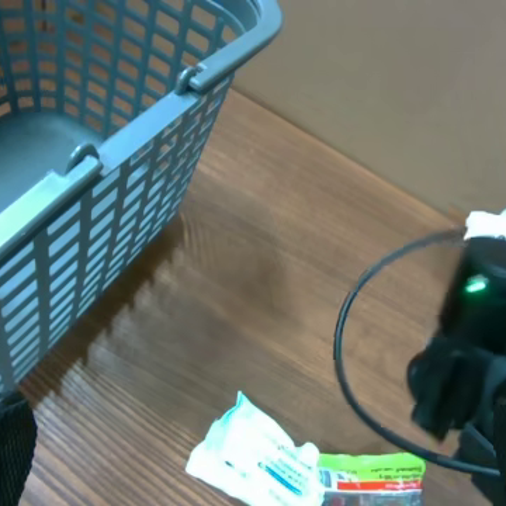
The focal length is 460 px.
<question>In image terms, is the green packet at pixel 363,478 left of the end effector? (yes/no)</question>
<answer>no</answer>
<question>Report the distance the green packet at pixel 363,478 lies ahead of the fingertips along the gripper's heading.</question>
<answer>The green packet at pixel 363,478 is 8.6 inches ahead.</answer>
